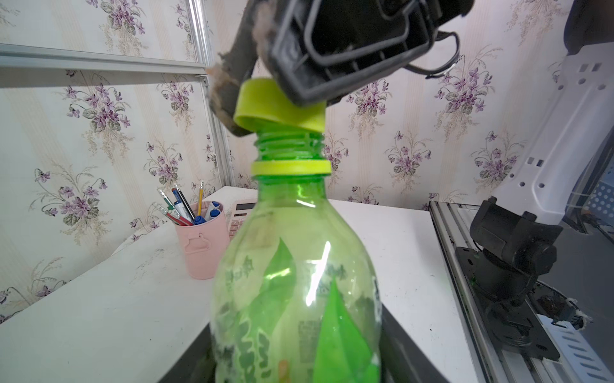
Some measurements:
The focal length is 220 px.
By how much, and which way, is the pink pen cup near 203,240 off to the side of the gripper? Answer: 17.9 centimetres to the left
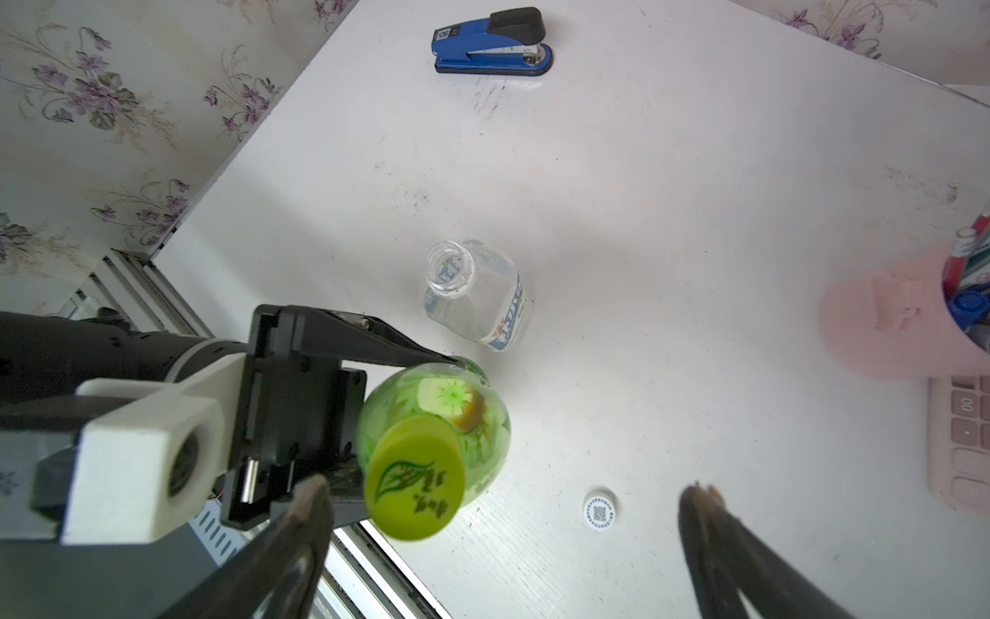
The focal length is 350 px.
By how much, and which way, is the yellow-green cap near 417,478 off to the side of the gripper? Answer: 2.4 centimetres to the left
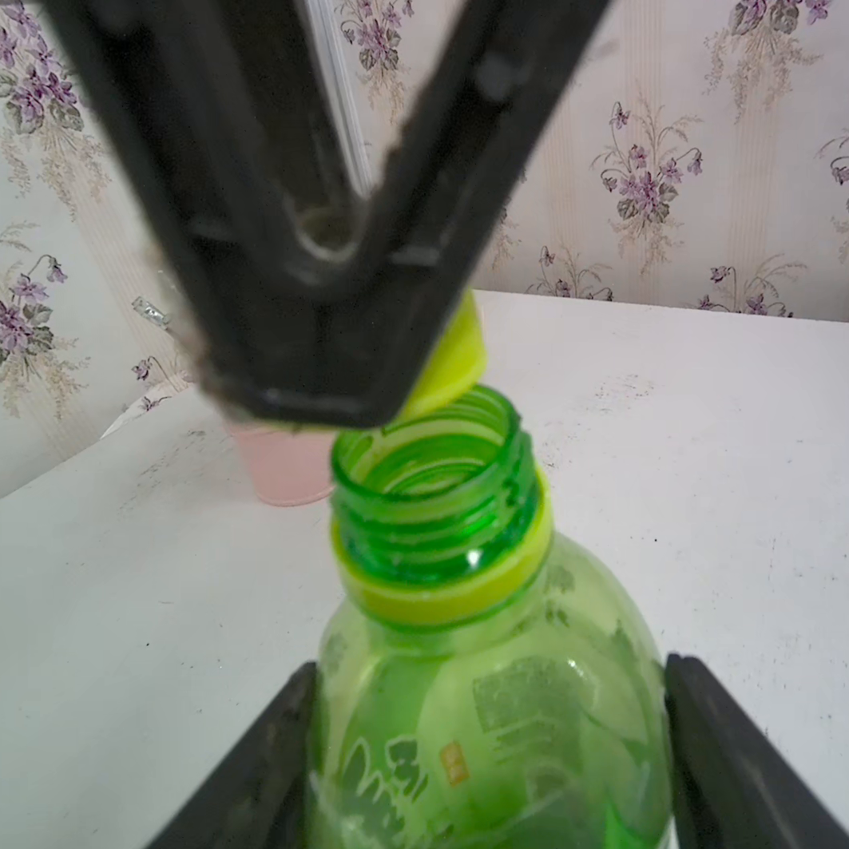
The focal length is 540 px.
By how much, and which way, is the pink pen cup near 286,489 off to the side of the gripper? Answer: 15.9 centimetres to the left
